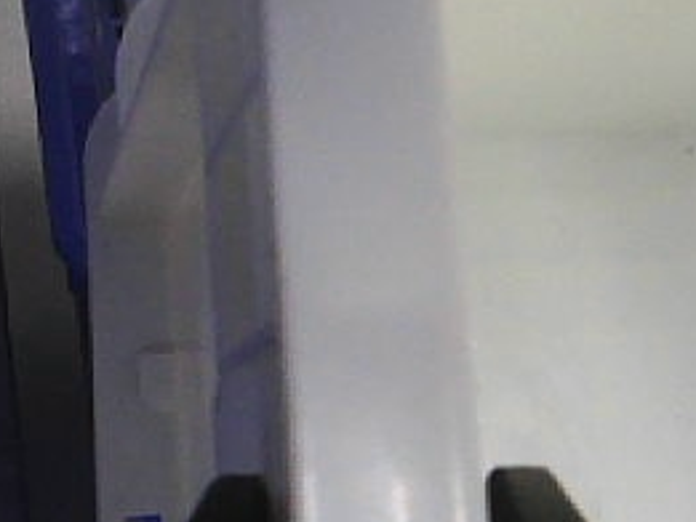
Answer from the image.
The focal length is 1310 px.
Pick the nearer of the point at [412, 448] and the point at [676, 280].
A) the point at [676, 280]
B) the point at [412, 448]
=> B
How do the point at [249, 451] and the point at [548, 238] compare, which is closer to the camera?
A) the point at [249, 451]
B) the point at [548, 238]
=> A
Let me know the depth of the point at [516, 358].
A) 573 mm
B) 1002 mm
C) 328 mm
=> C
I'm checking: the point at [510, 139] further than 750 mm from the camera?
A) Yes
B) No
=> B
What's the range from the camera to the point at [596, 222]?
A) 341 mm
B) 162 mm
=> A
